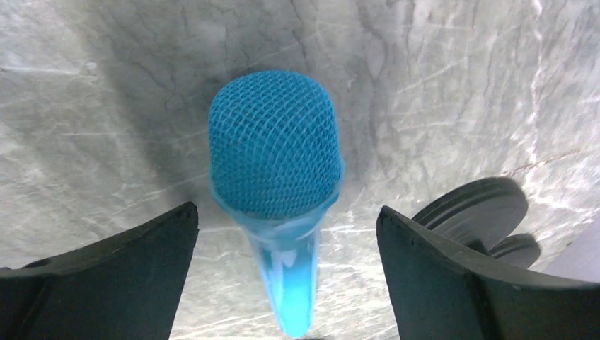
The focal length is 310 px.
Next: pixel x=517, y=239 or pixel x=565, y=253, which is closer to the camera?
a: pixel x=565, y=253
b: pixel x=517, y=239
b
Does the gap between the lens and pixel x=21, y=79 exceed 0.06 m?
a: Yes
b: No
a
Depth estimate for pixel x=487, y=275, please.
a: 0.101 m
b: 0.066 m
b
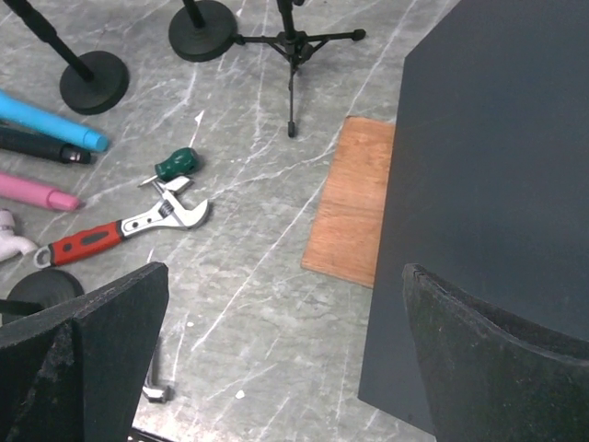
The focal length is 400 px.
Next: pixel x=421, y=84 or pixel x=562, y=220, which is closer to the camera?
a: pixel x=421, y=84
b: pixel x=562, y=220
b
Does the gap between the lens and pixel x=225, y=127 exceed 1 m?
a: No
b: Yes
a
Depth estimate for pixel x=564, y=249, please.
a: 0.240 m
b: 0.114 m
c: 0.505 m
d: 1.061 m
a
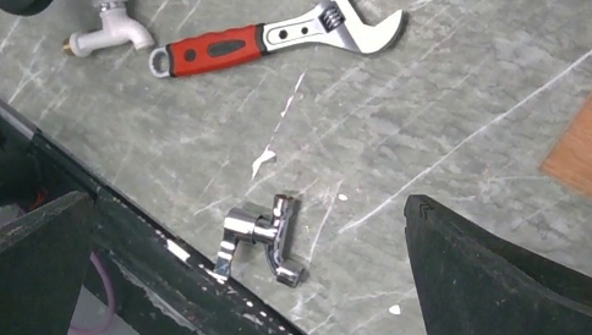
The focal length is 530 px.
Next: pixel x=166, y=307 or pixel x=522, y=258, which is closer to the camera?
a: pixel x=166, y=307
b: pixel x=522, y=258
b
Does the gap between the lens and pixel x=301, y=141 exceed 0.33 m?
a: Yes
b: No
a
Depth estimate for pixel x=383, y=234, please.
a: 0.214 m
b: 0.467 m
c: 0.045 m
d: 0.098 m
b
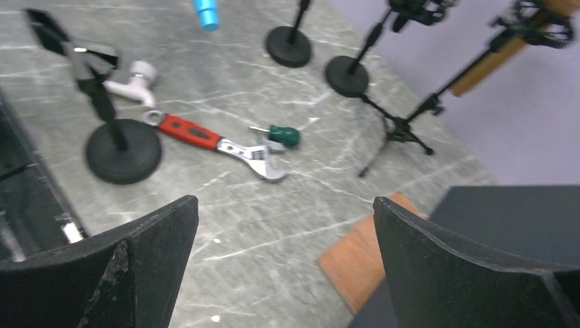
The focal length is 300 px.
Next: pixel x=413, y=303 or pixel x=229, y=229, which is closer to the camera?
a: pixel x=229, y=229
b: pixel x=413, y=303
b
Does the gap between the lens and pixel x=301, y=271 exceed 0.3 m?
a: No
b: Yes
b
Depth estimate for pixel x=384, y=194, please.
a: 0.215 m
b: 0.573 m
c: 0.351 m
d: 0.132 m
b
